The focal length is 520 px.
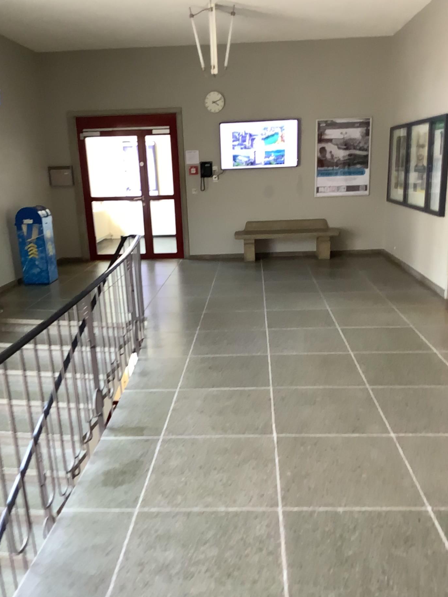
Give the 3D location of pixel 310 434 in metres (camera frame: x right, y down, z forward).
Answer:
(0.52, 0.81, 3.11)

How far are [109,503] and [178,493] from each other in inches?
13.3

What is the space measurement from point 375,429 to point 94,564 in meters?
1.77

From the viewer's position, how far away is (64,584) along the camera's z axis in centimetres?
207

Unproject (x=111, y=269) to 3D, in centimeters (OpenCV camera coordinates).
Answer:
(-85, -22, 392)

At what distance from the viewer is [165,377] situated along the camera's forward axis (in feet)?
13.2

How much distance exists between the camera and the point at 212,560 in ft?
7.14

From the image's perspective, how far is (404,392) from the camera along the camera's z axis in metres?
3.61

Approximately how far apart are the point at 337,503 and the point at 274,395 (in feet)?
4.05

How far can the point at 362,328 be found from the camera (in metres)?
4.92

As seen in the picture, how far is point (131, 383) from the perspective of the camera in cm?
395

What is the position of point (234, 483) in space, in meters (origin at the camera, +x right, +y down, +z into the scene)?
(0.05, 0.95, 2.68)

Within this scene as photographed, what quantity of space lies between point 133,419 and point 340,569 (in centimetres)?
170

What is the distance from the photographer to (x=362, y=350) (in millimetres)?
4399

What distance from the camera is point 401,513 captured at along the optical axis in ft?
7.86

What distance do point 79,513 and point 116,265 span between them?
79.8 inches

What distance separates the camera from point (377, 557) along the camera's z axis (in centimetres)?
214

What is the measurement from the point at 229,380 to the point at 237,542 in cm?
173
